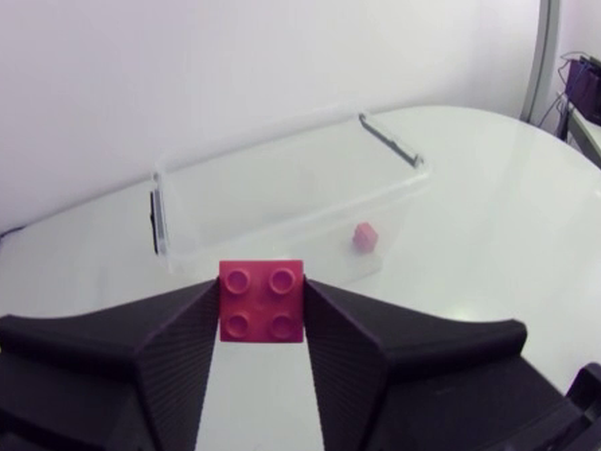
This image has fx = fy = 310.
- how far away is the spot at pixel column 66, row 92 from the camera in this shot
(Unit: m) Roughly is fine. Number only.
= 0.40
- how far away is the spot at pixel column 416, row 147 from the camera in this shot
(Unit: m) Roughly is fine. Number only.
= 0.63
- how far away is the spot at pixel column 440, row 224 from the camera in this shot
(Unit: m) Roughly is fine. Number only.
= 0.47
